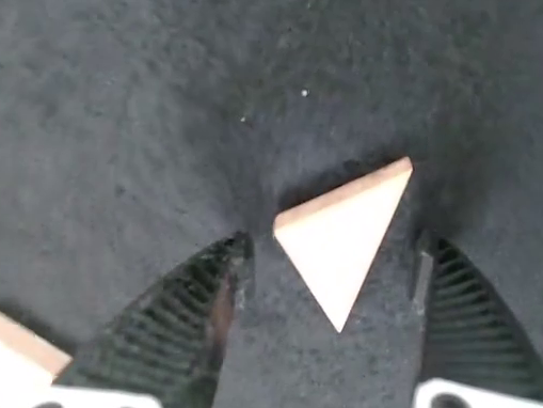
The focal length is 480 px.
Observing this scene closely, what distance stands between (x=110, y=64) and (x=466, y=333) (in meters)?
0.092

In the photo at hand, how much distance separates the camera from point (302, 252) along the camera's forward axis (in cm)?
11.7

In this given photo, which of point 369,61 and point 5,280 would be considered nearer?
point 369,61

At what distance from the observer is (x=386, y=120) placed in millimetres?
106

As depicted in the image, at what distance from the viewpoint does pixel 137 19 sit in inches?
3.98

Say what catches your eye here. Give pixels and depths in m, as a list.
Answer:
- small pale triangle (345, 236): 0.115 m

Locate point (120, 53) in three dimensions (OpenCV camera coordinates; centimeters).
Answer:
(-3.3, -3.3, 10.5)

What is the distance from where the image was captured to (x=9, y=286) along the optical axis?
142mm

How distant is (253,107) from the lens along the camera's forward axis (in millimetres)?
108

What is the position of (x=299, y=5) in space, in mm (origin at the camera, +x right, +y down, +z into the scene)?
(6, -40, 96)

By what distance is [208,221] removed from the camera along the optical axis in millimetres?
124

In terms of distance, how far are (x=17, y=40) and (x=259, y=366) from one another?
0.107 meters

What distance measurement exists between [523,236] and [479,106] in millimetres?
36

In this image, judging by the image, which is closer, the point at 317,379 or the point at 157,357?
the point at 157,357

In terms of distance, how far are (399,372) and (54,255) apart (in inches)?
4.03

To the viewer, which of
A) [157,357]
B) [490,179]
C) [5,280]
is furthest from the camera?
[5,280]

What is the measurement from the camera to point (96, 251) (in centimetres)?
13.2

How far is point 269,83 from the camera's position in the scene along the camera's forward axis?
10.5 cm
